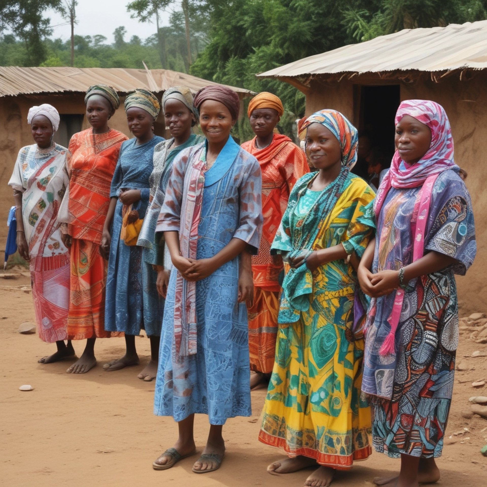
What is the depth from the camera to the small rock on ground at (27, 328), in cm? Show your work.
Edges: (18, 328), (35, 328)
Actual size across the line of sight ≈ 19.4 cm
Size in the image = 35 − 18 = 17 px
Focal length ≈ 680 px
Depth = focal length × actual size ÷ size in the image = 680 × 19.4 ÷ 17 = 776.0 cm
